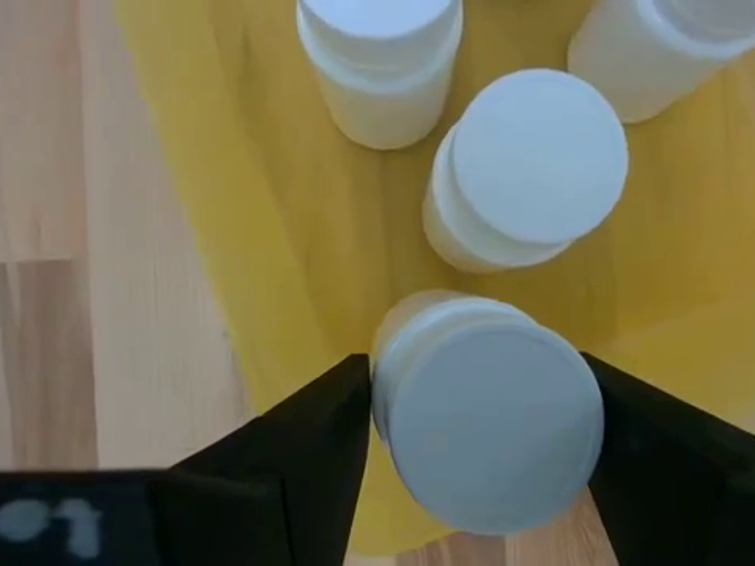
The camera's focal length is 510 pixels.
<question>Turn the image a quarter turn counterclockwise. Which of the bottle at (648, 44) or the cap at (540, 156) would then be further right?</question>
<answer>The cap.</answer>
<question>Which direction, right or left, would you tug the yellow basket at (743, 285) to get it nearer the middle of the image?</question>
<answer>Left.</answer>
